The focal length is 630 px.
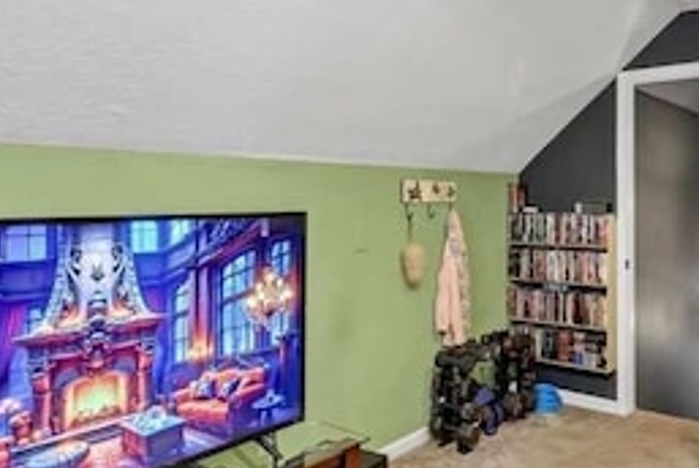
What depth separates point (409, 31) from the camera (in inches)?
92.4

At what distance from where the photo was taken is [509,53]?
2.76 meters

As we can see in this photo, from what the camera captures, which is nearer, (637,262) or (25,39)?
(25,39)

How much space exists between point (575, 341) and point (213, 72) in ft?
8.75

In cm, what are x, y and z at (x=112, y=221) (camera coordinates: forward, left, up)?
(191, 59, 5)

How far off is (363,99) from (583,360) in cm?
217

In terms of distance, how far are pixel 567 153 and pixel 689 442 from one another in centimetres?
176

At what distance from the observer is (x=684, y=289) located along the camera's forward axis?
410cm

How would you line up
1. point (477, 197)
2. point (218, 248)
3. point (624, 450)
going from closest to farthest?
1. point (218, 248)
2. point (624, 450)
3. point (477, 197)

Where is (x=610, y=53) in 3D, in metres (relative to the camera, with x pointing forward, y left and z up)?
(3.15, -1.44, 0.99)

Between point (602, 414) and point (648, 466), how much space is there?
2.42 ft

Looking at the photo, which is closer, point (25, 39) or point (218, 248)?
point (25, 39)

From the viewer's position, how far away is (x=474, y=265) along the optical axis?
144 inches

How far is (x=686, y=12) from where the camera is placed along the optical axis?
10.2 feet

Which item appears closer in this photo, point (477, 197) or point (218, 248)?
point (218, 248)

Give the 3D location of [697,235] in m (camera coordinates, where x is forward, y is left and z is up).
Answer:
(4.24, -2.60, -0.02)

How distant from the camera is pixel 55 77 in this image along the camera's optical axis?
192 cm

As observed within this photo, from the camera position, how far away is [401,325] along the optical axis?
323cm

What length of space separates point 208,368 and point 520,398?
2.12 metres

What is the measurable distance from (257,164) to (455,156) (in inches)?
46.9

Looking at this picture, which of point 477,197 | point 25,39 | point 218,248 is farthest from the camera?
point 477,197

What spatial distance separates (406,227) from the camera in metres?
3.25

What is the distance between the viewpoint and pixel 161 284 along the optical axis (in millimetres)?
2014
